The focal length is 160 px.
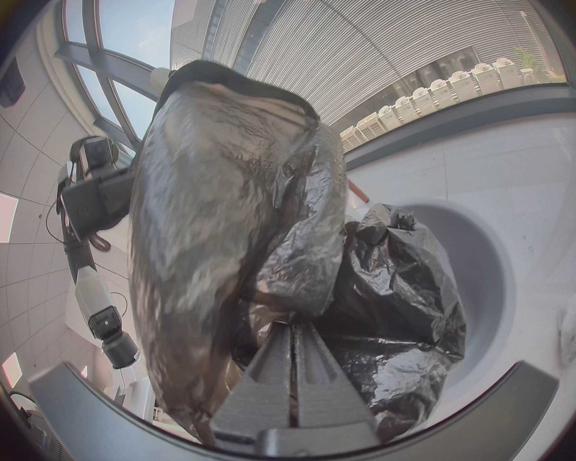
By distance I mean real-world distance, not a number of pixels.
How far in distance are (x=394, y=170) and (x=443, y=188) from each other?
0.221 meters

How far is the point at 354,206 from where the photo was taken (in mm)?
621

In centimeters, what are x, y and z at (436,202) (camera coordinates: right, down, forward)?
(39.2, -7.7, 33.9)

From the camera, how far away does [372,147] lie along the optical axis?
0.612 metres

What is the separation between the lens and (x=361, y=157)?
66.0 centimetres

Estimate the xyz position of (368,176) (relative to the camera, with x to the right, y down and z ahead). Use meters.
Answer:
(0.338, -0.228, 0.633)

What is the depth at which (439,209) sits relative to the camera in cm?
32.6

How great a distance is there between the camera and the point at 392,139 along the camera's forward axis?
527 millimetres

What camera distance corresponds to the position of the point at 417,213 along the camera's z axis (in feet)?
1.244

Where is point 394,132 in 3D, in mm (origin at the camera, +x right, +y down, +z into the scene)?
(424, -396, 534)

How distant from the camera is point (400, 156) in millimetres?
525

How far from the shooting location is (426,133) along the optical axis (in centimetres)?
41.2

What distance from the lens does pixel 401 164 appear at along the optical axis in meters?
0.504
